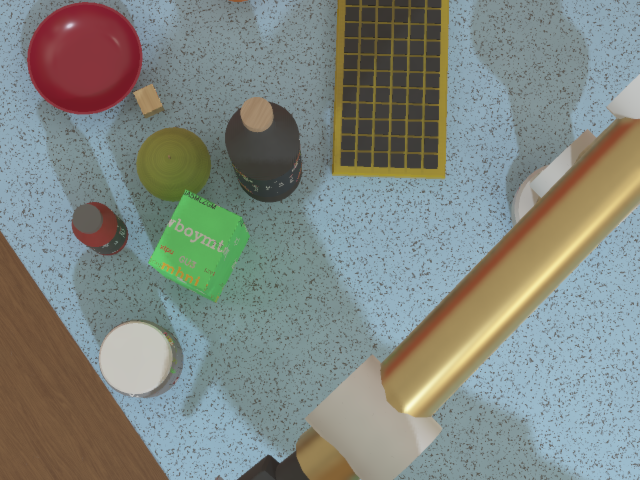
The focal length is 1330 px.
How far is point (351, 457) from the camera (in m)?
1.15
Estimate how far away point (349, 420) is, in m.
1.14
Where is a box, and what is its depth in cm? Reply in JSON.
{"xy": [200, 246], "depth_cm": 136.8}
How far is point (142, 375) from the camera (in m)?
1.41
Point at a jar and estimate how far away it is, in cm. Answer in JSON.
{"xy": [140, 359], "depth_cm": 140.8}
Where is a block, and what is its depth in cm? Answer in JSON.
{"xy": [148, 101], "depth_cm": 152.7}
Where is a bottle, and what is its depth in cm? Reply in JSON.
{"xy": [99, 228], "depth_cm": 140.1}
